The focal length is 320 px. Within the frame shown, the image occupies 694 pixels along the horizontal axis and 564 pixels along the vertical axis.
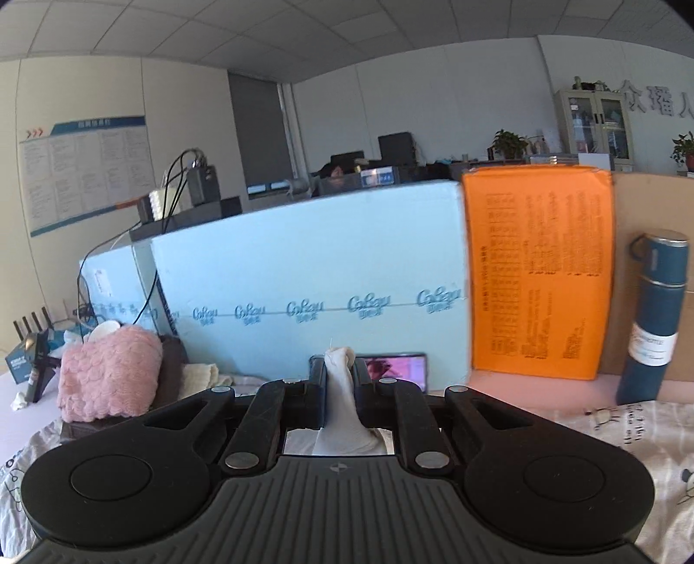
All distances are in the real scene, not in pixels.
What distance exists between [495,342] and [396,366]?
0.152 metres

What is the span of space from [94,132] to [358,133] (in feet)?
9.785

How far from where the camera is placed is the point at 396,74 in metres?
3.250

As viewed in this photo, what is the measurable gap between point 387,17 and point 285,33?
3.184ft

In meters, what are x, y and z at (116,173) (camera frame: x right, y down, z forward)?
(-1.692, -0.884, 1.962)

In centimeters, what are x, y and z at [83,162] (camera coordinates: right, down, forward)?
(-184.7, -92.0, 169.1)

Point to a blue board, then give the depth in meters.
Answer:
(304, 269), 0.413 meters

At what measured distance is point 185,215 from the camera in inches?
20.05

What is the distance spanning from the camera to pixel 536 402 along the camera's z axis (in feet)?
1.130

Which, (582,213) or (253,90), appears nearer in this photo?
(582,213)

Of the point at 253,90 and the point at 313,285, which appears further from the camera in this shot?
the point at 253,90

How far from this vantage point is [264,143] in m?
3.520

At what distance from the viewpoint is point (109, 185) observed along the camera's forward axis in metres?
1.922

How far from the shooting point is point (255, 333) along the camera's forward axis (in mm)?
468

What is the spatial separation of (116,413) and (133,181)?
7.980 ft

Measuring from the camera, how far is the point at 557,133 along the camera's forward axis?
2710mm

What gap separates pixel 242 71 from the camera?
3.018 metres
